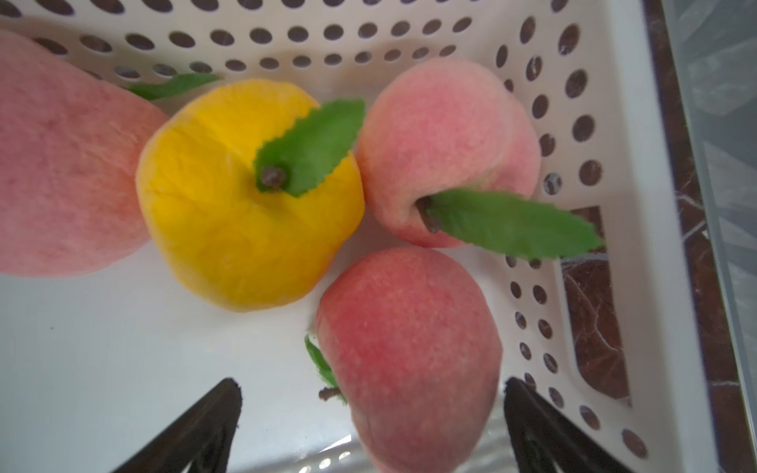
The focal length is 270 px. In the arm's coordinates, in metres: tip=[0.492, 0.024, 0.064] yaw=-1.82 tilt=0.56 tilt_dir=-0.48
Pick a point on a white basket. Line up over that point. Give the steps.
White basket: at (286, 36)
Where the gripper would land: (371, 389)
Error right in the picture ≈ -0.035 m
Error up in the picture ≈ 0.128 m
Picture right, in the arm's axes = (cos(yaw), sin(yaw)) = (cos(-1.82), sin(-1.82)) = (-0.247, -0.969)
Picture up, in the arm's axes = (-sin(yaw), cos(yaw)) = (0.969, -0.247)
Move = error right × picture right + error up × picture up = -0.035 × (-0.247, -0.969) + 0.128 × (0.969, -0.247) = (0.133, 0.002) m
Target = tip + move = (0.492, 0.024) + (0.133, 0.002) = (0.625, 0.026) m
Distance to move = √(0.133² + 0.002²) = 0.133 m
Lined up already (within 0.02 m)? 0.133 ≥ 0.02, so no
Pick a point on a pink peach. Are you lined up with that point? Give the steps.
Pink peach: at (409, 347)
Where the gripper would land: (371, 389)
Error right in the picture ≈ 0.010 m
Error up in the picture ≈ 0.018 m
Picture right, in the arm's axes = (cos(yaw), sin(yaw)) = (cos(-1.82), sin(-1.82)) = (-0.247, -0.969)
Picture up, in the arm's axes = (-sin(yaw), cos(yaw)) = (0.969, -0.247)
Move = error right × picture right + error up × picture up = 0.010 × (-0.247, -0.969) + 0.018 × (0.969, -0.247) = (0.015, -0.014) m
Target = tip + move = (0.492, 0.024) + (0.015, -0.014) = (0.507, 0.010) m
Distance to move = √(0.015² + (-0.014)²) = 0.021 m
Lined up (within 0.02 m)? 0.021 ≥ 0.02, so no
